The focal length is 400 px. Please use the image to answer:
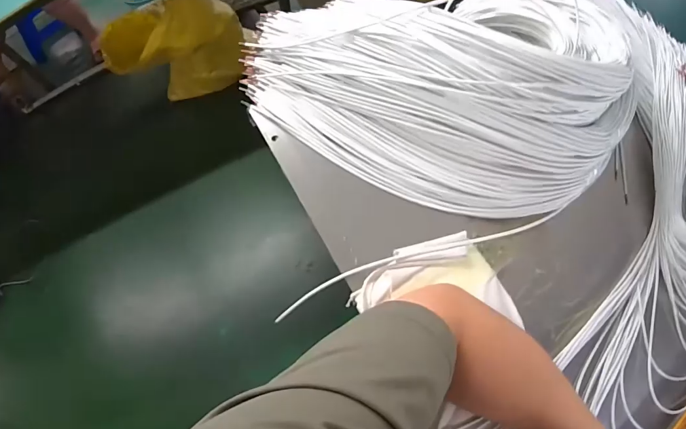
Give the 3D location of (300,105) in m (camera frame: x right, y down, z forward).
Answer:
(-0.048, -0.124, 0.449)

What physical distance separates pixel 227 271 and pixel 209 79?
0.706m

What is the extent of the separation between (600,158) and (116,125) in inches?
67.63

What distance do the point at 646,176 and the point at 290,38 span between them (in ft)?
1.876

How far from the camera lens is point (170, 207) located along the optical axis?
1.285 m

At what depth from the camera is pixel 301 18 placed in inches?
18.43

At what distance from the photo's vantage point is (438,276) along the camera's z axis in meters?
0.388

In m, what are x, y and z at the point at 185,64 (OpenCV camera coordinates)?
(-0.584, -0.553, 1.344)

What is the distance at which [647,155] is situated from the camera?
52.2cm

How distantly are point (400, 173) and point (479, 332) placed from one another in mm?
194

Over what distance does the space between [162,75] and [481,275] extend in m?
1.541

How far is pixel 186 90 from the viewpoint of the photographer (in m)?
1.407

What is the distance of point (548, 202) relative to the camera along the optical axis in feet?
1.364

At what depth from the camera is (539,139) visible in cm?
37.2

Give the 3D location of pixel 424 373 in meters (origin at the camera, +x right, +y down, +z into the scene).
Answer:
(0.052, 0.100, 0.235)

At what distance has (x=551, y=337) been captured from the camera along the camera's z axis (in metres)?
0.380

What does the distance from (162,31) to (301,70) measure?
0.774 m

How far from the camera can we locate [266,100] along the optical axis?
0.461 metres
